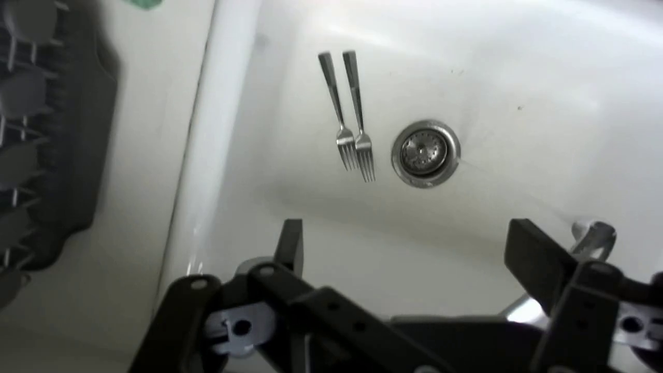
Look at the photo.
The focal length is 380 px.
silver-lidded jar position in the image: no silver-lidded jar visible
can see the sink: yes
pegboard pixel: can't see any pegboard
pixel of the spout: (x=594, y=241)
